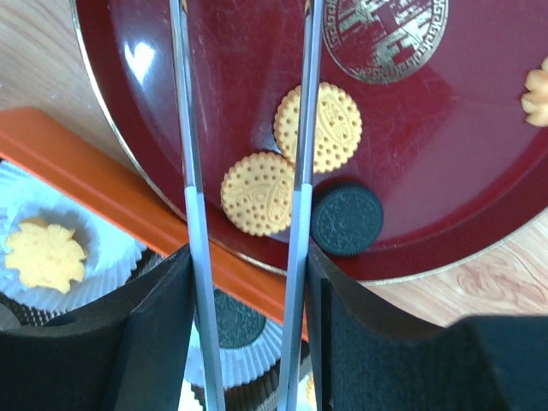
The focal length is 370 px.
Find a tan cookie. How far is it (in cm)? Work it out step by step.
Pixel: (48, 256)
Edges: (9, 248), (82, 261)
Apparent span = sqrt((82 - 9)**2 + (261 - 248)**2) = 74 px
Physical span ~ 3.9 cm
Distance from the camera = focal length * physical span / apparent span = 370 * 3.9 / 74 = 19.5 cm
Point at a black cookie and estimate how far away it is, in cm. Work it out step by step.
Pixel: (345, 226)
Edges: (346, 183), (346, 256)
Apparent span = 256 - 183 = 73 px
Physical span ~ 4.6 cm
Distance from the camera = focal length * physical span / apparent span = 370 * 4.6 / 73 = 23.3 cm
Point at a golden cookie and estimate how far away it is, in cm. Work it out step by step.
Pixel: (257, 184)
Edges: (257, 153), (257, 235)
Apparent span = 235 - 153 = 82 px
Physical span ~ 4.8 cm
Distance from the camera = focal length * physical span / apparent span = 370 * 4.8 / 82 = 21.7 cm
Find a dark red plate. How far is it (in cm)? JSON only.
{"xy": [464, 170], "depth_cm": 23.0}
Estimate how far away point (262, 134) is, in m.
0.207
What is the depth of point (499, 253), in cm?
26.1
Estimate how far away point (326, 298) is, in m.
0.093
